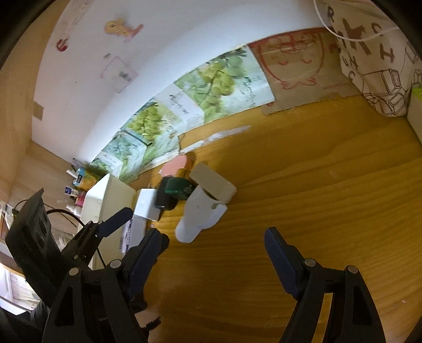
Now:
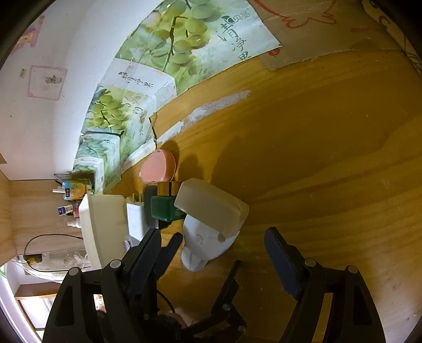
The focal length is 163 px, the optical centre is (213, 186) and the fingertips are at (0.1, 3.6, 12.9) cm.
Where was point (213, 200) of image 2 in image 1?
[215, 174]
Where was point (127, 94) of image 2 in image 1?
[168, 113]
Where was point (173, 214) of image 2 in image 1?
[183, 188]
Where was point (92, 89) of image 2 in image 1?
[147, 98]
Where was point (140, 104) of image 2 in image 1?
[174, 124]
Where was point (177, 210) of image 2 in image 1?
[186, 188]
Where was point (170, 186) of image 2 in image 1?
[186, 172]
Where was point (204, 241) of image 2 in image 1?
[200, 210]
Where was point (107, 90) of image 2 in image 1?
[157, 103]
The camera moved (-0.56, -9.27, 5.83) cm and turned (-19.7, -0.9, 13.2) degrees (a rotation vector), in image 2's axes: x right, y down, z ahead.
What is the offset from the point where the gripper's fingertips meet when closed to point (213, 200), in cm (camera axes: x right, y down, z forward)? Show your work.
In image 1: (215, 174)
Lens distortion: small
With the camera's turn undone = (215, 174) rotated by (19.7, 0.9, -13.2) degrees = (208, 114)
Disparity in y = 114 − 200 = -86 px
Pixels from centre = 114 − 186 = -72 px
Depth = (focal length × move down − pixels from centre × move ahead) / disparity = (163 × (-9.27) − (-72) × 5.83) / (-86) = (-1511.01 − (-419.76)) / (-86) = -1091.25 / (-86) = 12.7 cm
Right of the camera = (x − centre x) × depth / focal length = (213 − 213) × 12.7 / 163 = 0.0 cm
Down from the camera = (y − centre y) × depth / focal length = (200 − 186) × 12.7 / 163 = 1.1 cm
Offset = (right, down, depth) − fingertips = (0.0, 1.1, 12.7) − (0.1, 3.6, 12.9) = (-0.1, -2.5, -0.2) cm
Would the fingertips close on that exact spot? no
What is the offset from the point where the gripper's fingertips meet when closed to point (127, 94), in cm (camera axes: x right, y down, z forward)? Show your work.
In image 1: (168, 113)
Lens distortion: too large to triangulate
Estimated depth ≈ 20.7 cm
Right of the camera ≈ -14.1 cm
Down from the camera ≈ -15.1 cm
Offset = (right, down, depth) − fingertips = (-14.1, -15.1, 20.7) − (0.1, 3.6, 12.9) = (-14.2, -18.7, 7.8) cm
Would the fingertips close on that exact spot? no
